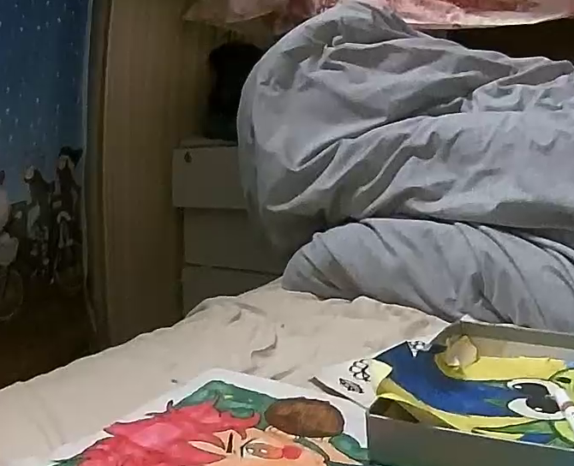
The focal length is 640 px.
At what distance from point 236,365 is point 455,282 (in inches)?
11.58

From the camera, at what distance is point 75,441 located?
1.419ft

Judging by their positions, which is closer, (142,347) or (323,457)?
(323,457)

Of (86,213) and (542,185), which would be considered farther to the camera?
(86,213)

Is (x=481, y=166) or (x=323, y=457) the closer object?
(x=323, y=457)

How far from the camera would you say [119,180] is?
133.5 centimetres

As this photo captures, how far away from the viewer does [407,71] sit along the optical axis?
0.98 meters

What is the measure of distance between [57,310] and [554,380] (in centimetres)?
95.0

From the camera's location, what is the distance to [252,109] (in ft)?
3.37

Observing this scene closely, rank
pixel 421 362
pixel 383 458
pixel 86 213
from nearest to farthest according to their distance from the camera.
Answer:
1. pixel 383 458
2. pixel 421 362
3. pixel 86 213

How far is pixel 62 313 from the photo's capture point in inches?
47.24

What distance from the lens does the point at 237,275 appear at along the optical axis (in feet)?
4.57

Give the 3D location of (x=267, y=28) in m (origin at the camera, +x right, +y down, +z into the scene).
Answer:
(-0.060, -0.462, 1.407)

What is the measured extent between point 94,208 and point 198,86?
1.284 feet

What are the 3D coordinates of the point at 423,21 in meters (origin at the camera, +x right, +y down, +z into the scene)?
(0.272, -0.466, 1.325)

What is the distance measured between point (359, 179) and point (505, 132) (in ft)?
0.70

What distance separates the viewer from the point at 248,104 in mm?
1042

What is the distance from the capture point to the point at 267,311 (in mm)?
777

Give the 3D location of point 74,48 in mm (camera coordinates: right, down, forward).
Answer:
(-433, -376, 1200)

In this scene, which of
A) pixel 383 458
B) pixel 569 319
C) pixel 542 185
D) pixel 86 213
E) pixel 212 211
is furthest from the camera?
pixel 212 211

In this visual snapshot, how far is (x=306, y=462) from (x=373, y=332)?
1.001 feet

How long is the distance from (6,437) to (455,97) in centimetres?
78.5

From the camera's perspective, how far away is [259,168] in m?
0.98
